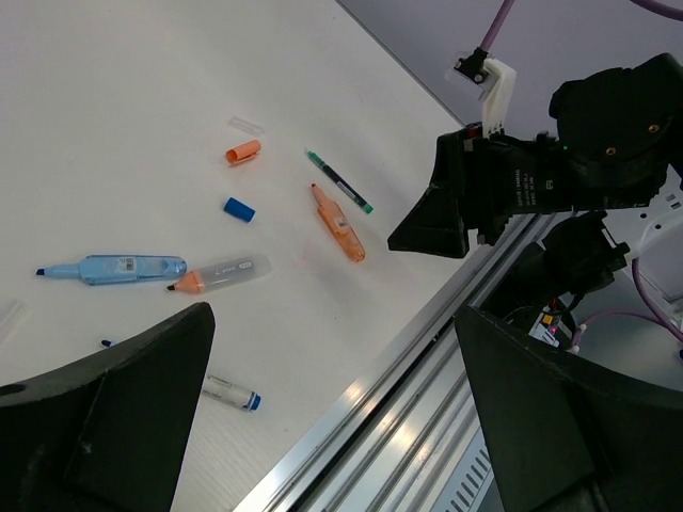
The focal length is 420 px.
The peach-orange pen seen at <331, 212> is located 36 centimetres from the end effector's fingertips.
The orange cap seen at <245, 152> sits 49 centimetres from the camera.
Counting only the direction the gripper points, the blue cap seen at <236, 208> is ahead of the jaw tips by 25 centimetres.
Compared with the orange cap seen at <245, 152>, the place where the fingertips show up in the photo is lower.
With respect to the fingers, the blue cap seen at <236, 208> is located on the left.
